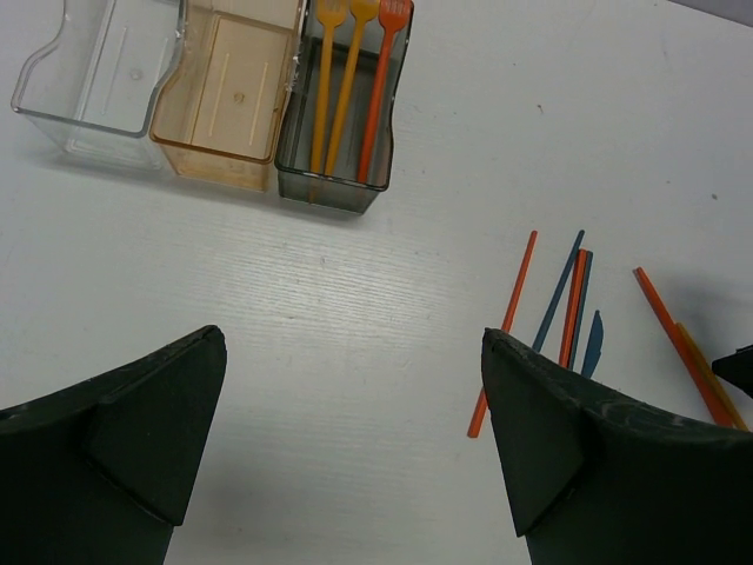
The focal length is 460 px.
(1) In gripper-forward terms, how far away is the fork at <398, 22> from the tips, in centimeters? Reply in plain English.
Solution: Measured along the approach axis, the fingertips are short of the fork at <398, 22> by 29.6cm.
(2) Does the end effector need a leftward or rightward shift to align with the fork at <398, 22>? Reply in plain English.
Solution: The fork at <398, 22> lies to the gripper's right.
